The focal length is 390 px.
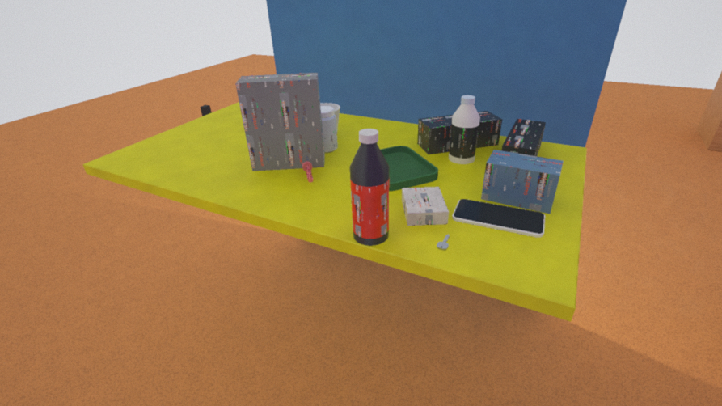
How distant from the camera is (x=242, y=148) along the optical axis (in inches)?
41.80

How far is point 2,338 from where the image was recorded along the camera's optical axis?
1.535m

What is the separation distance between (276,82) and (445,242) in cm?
48.7

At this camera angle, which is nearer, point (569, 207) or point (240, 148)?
point (569, 207)

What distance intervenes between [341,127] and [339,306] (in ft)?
2.606

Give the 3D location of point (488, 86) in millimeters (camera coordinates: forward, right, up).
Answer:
(1246, 406, 369)

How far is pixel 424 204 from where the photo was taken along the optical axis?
2.400 ft

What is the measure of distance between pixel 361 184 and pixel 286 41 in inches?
43.76

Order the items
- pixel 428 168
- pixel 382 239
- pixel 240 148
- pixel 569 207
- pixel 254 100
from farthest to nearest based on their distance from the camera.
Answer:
pixel 240 148
pixel 428 168
pixel 254 100
pixel 569 207
pixel 382 239

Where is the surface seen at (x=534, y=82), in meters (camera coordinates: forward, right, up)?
(1.181, 0.521, 0.362)

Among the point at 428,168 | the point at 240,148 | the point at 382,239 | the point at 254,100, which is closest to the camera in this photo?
the point at 382,239

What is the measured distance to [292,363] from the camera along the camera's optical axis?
1.396 meters

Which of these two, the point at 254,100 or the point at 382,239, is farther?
the point at 254,100

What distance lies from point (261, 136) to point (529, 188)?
1.906 feet

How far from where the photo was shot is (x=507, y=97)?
4.054 ft

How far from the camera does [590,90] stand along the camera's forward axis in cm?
112.3

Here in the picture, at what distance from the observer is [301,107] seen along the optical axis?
2.841 ft

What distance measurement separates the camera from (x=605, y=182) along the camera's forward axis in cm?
244.9

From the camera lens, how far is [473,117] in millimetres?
883

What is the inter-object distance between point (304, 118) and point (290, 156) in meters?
0.100

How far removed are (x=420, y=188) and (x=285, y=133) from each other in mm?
340

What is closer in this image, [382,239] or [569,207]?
[382,239]

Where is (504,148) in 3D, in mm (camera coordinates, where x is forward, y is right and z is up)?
(868, 318, 121)
